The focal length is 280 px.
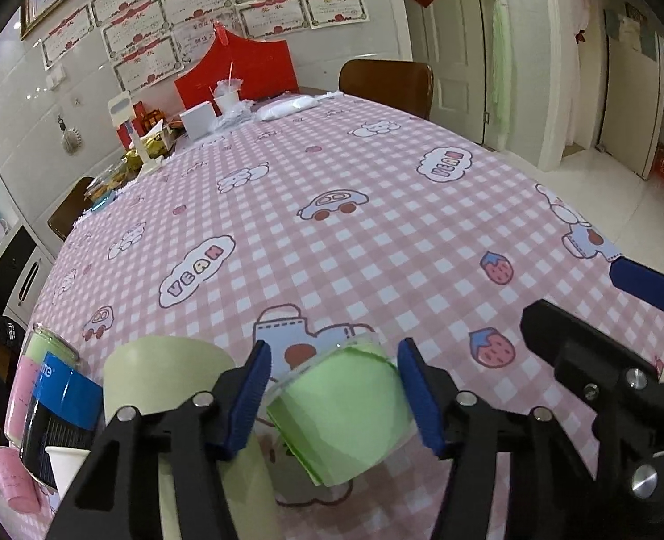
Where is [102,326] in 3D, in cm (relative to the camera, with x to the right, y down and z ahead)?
(-25.1, 6.0, 21.8)

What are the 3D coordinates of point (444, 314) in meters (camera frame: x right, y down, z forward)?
(0.072, 0.028, 0.164)

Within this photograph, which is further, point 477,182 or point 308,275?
point 477,182

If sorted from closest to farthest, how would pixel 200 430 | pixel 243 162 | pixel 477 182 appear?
pixel 200 430 < pixel 477 182 < pixel 243 162

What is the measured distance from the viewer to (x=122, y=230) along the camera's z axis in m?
0.361

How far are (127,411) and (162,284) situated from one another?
0.696 ft

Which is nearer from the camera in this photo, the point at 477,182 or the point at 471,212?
the point at 471,212

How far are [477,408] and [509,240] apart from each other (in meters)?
0.175

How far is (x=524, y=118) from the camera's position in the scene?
1.392 metres

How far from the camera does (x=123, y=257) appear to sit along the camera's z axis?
0.983 feet

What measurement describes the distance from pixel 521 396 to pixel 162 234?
1.307 ft

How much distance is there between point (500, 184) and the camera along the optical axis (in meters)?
0.244

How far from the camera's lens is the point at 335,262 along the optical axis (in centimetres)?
21.2

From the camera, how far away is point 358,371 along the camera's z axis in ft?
0.310

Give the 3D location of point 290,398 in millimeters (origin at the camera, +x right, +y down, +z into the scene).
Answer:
(-15, 47, 92)

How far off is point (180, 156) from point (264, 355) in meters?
0.637

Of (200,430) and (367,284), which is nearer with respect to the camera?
(200,430)

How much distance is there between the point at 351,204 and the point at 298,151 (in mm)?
177

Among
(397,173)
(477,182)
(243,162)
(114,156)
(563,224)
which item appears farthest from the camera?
(114,156)

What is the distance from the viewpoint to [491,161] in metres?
0.274

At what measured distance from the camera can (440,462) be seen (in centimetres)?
10.6

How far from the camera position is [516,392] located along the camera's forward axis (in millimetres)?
119

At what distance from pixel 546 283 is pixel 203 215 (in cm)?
36.1
